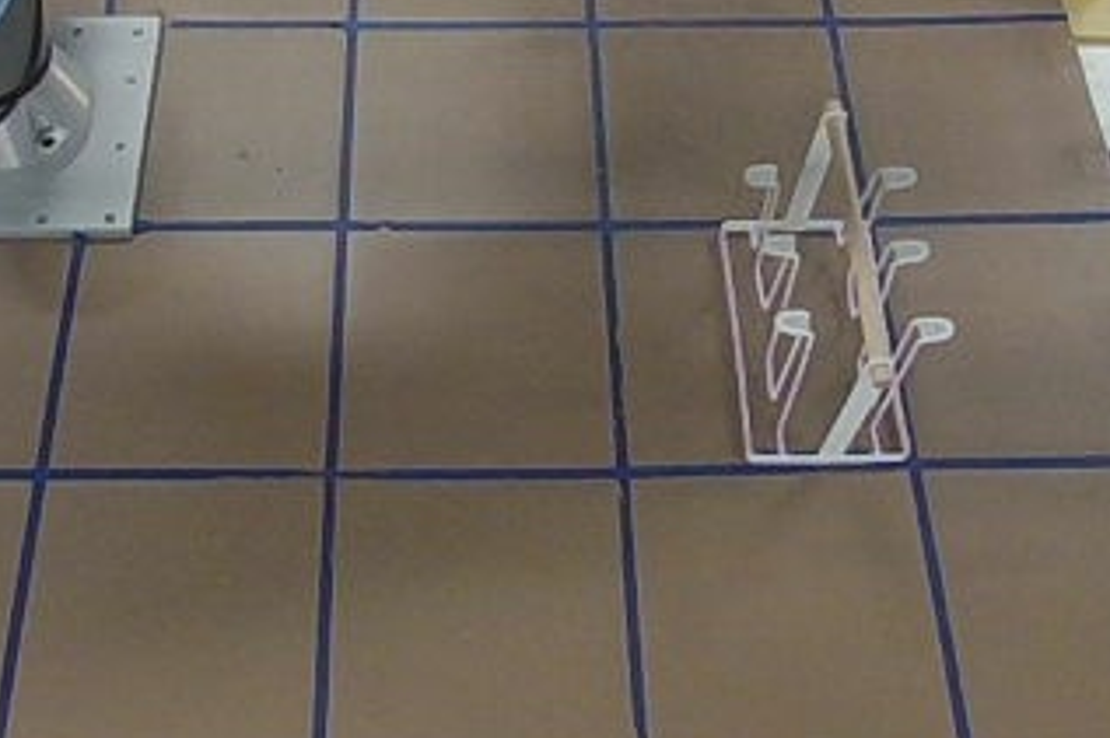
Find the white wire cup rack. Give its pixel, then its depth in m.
(821, 355), 1.111 m
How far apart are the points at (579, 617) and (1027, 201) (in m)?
0.57
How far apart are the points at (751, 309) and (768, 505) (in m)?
0.17
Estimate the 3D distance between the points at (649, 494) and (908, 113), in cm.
47.1
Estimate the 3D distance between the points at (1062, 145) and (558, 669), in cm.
69.2
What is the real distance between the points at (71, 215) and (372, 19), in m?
0.36
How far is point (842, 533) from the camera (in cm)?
103.2
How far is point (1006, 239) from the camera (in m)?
1.17
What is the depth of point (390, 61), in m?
1.27
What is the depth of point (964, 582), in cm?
101.1
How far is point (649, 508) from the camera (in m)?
1.05
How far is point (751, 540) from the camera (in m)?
1.03
